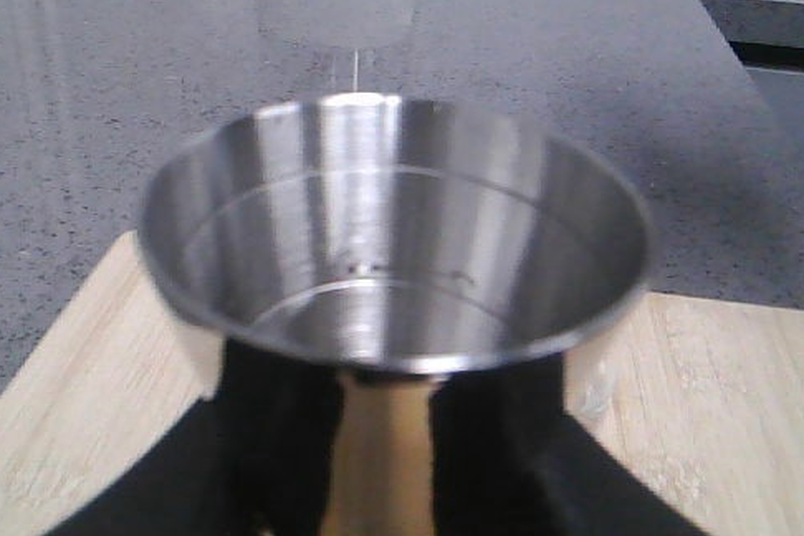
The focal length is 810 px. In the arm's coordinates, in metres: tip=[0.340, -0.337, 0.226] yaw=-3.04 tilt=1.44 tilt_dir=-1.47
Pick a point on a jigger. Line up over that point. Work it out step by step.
Jigger: at (417, 272)
Spot straight below the gripper: (373, 392)
Offset right in the picture ≈ 0.004 m
Offset up in the picture ≈ -0.006 m, after correcting for the viewing angle (in raw pixels, the point is above the landing spot)
Picture right, in the arm's axes = (cos(yaw), sin(yaw)) = (cos(-3.04), sin(-3.04)) = (-0.995, -0.101)
Picture up, in the arm's axes = (-sin(yaw), cos(yaw)) = (0.101, -0.995)
Move = offset right × picture right + offset up × picture up = 0.004 × (-0.995, -0.101) + (-0.006) × (0.101, -0.995) = (-0.005, 0.006) m
Goal = tip + move = (0.340, -0.337) + (-0.005, 0.006) = (0.335, -0.331) m
Length of the move = √((-0.005)² + 0.006²) = 0.008 m
Lined up to begin with (within 0.02 m)? 0.008 < 0.02, so yes
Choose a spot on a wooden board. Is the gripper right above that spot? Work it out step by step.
Wooden board: at (760, 416)
Spot straight below the gripper: (373, 392)
Offset right in the picture ≈ 0.118 m
Offset up in the picture ≈ 0.093 m, after correcting for the viewing angle (in raw pixels, the point is below the landing spot)
Picture right, in the arm's axes = (cos(yaw), sin(yaw)) = (cos(-3.04), sin(-3.04)) = (-0.995, -0.101)
Picture up, in the arm's axes = (-sin(yaw), cos(yaw)) = (0.101, -0.995)
Move = offset right × picture right + offset up × picture up = 0.118 × (-0.995, -0.101) + 0.093 × (0.101, -0.995) = (-0.108, -0.104) m
Goal = tip + move = (0.340, -0.337) + (-0.108, -0.104) = (0.232, -0.441) m
Length of the move = √((-0.108)² + (-0.104)²) = 0.150 m
Lined up (within 0.02 m)? 0.150 ≥ 0.02, so no
